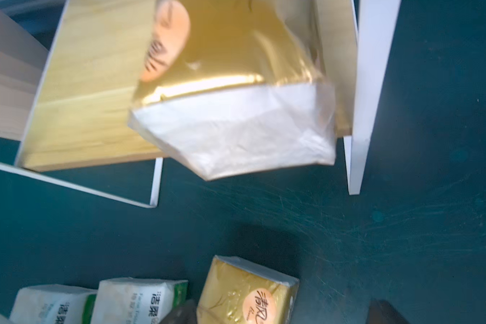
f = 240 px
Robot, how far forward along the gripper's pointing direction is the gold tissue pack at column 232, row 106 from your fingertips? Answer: 2.9 centimetres.
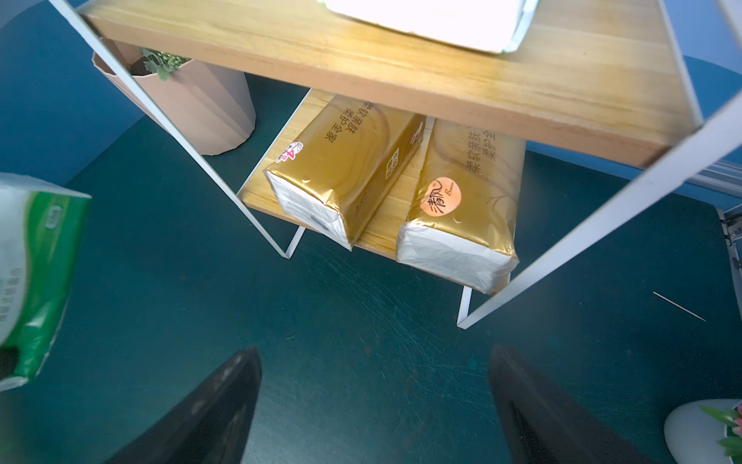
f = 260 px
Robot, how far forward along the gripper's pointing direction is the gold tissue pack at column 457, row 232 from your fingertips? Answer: 9.2 centimetres.
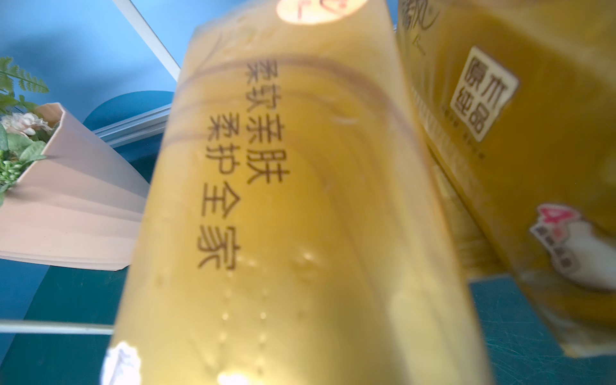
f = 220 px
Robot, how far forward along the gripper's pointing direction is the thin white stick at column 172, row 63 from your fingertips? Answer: 15.5 centimetres.
